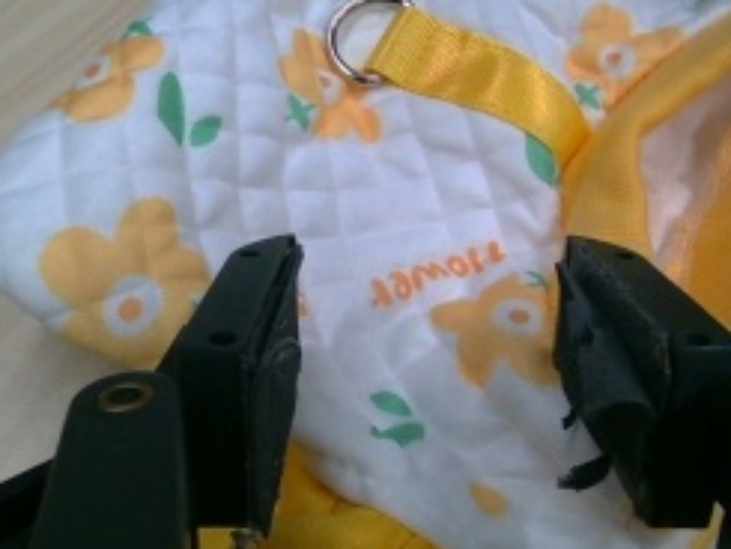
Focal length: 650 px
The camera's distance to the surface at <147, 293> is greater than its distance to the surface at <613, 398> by 3.2 cm.
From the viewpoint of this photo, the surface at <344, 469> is 9.6 cm away.
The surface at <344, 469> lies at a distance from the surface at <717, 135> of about 10.7 cm.
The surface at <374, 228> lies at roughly 12.1 cm from the camera.
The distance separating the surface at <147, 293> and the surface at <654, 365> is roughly 7.8 cm.
